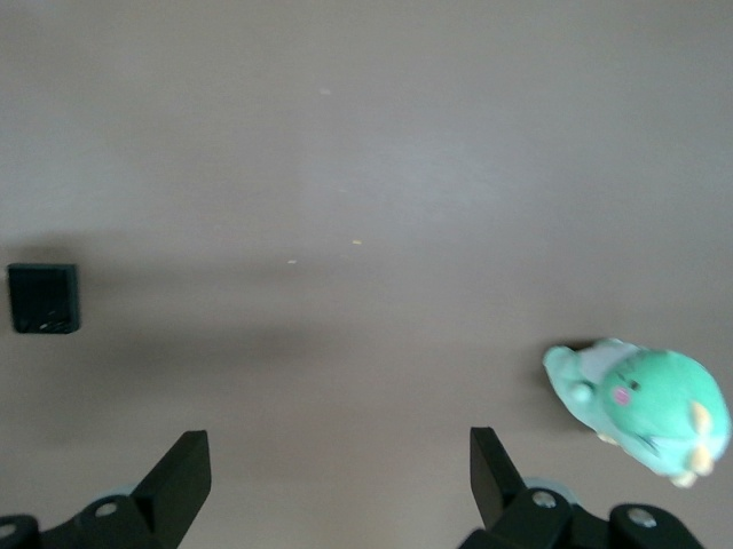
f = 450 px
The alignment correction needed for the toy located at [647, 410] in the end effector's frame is 26.8 cm right and 9.0 cm down.
